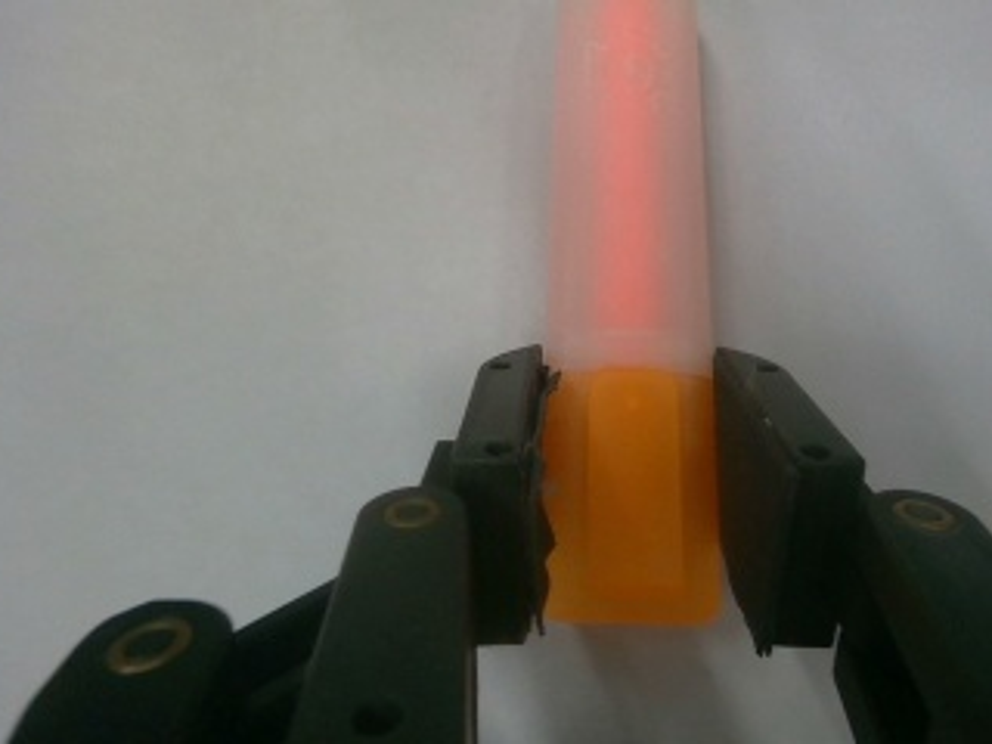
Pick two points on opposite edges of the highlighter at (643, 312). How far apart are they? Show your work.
Real span ≈ 2.1 cm
Endpoints: (551, 315), (709, 310)
Span in pixels = √((709 - 551)² + (315 - 310)²) = 158 px
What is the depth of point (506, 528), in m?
0.072
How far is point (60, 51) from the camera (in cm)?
13.7
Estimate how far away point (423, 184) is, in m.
0.128
